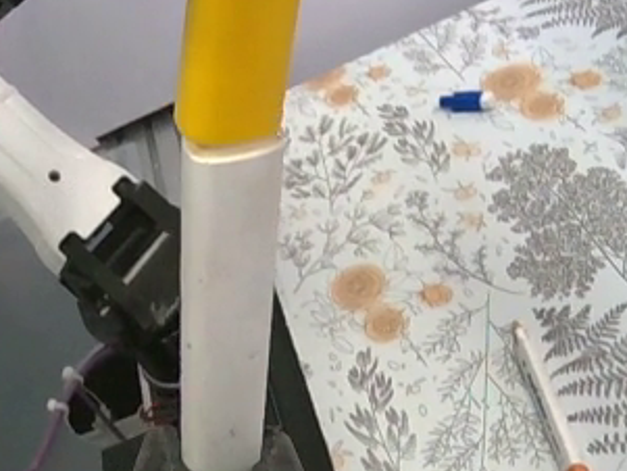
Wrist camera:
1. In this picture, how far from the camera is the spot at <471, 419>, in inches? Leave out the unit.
18.8
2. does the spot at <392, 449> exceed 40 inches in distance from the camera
no
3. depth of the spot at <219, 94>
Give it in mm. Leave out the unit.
95
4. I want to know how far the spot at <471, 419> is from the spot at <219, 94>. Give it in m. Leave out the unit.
0.416
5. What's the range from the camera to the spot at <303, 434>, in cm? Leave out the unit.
50.8
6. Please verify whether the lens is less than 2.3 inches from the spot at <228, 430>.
no
